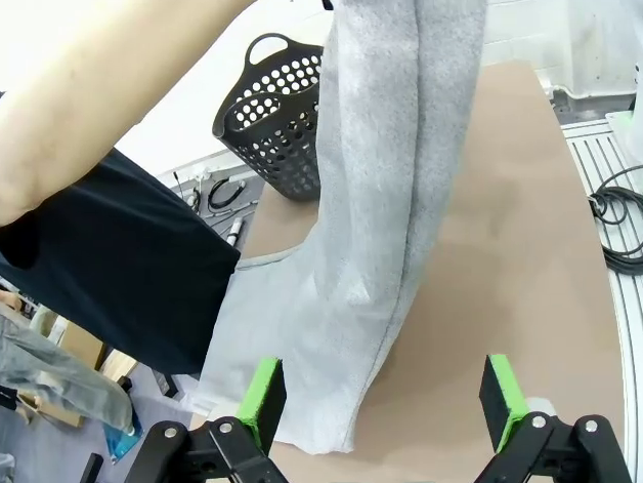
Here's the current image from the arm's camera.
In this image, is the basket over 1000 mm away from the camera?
no

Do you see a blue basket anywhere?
no

